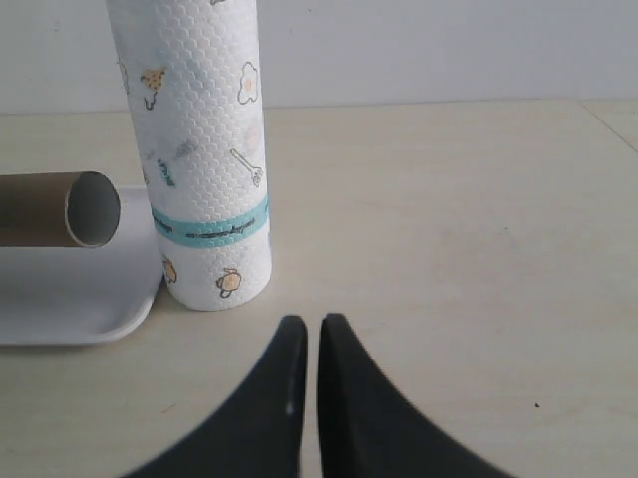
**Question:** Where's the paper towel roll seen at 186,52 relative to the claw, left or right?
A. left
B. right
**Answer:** A. left

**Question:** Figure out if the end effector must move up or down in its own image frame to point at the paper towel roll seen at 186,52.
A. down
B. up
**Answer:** B. up

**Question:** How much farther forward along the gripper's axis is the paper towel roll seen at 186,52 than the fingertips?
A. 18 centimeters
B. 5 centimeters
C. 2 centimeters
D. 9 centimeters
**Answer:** A. 18 centimeters

